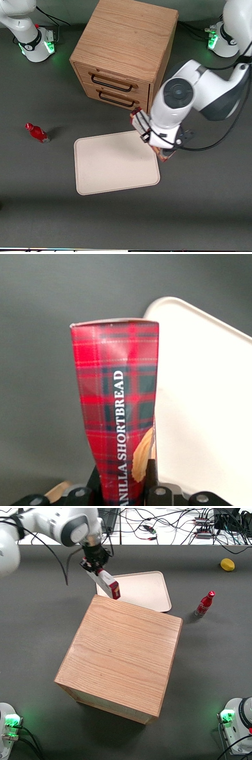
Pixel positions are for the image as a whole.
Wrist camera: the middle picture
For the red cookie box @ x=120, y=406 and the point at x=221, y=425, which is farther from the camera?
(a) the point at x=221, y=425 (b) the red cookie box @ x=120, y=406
(a)
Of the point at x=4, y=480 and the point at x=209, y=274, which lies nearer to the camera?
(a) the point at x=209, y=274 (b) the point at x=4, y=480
(a)
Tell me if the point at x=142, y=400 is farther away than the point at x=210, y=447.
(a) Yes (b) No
(b)
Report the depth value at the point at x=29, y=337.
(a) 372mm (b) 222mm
(a)
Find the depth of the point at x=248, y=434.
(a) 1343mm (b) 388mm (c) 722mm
(b)
